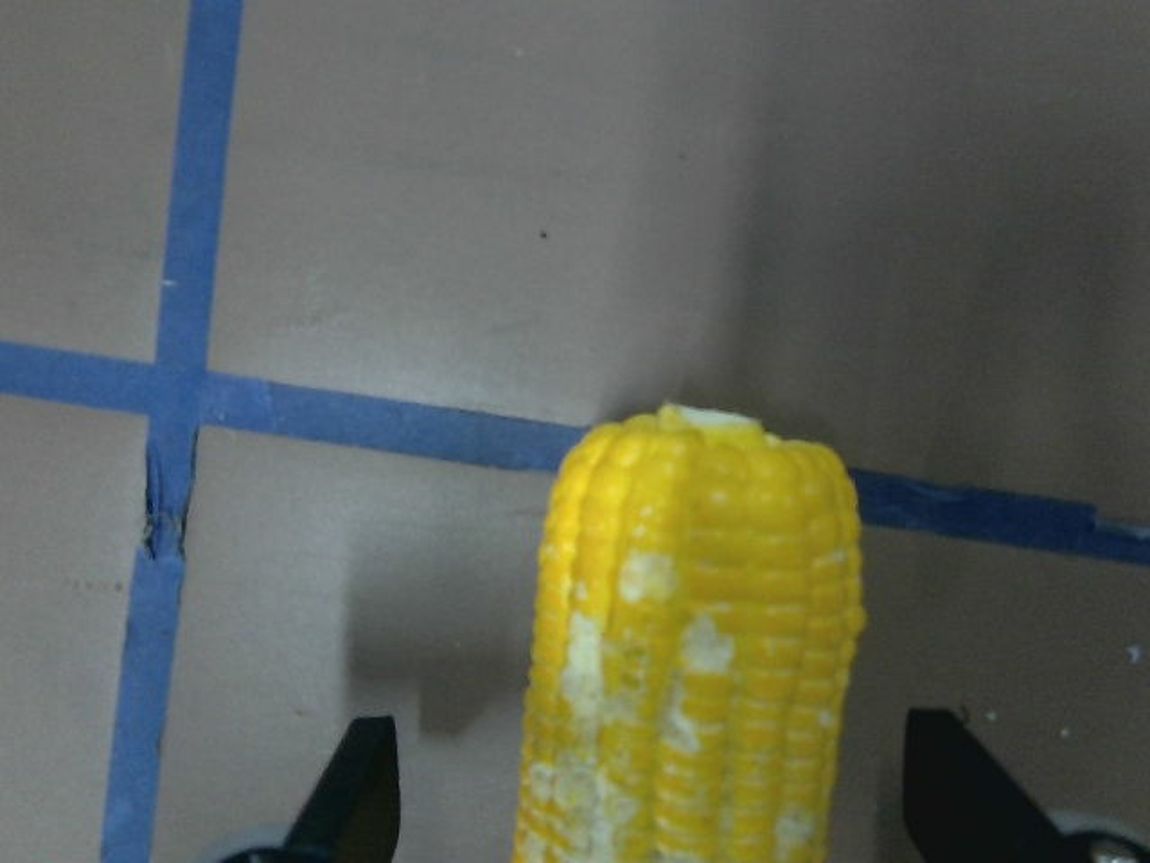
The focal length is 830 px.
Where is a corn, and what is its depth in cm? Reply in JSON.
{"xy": [701, 594], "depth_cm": 11.0}
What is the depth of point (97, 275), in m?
0.158
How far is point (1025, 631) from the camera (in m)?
0.159
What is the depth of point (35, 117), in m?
0.156
